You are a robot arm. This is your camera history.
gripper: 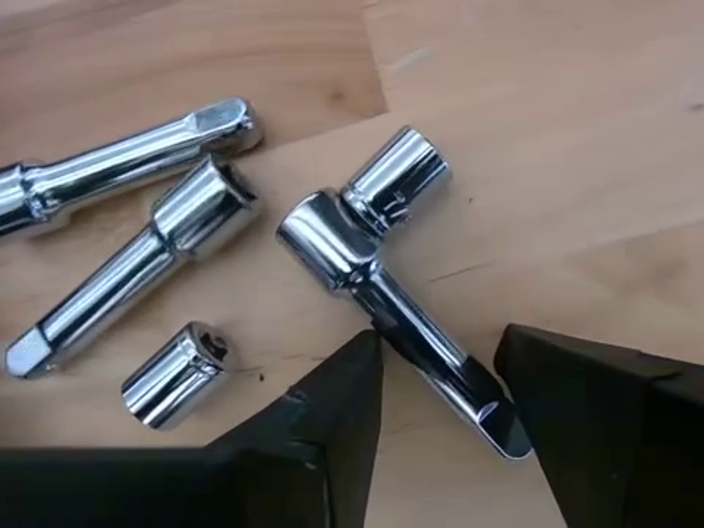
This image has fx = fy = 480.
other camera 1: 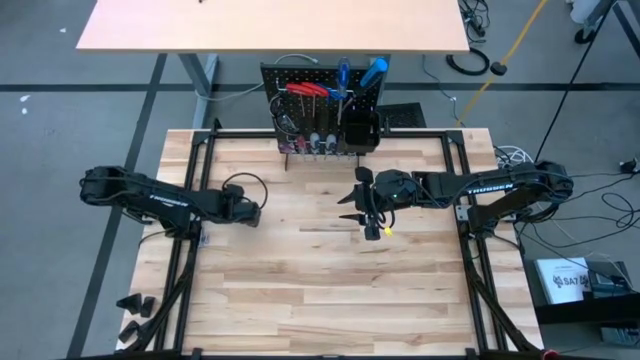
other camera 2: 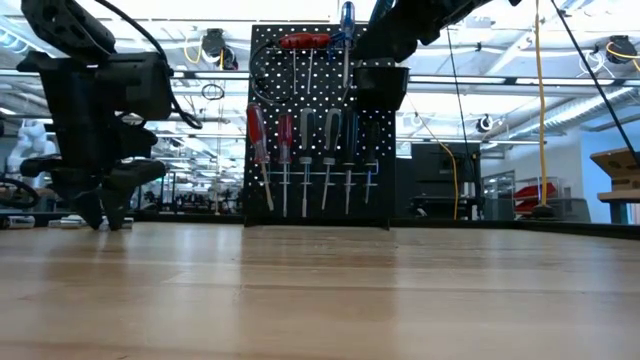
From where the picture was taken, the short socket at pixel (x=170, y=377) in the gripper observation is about 103 millimetres away.
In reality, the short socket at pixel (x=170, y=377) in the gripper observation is 14 millimetres wide.
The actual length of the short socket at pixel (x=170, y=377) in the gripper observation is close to 25 millimetres.
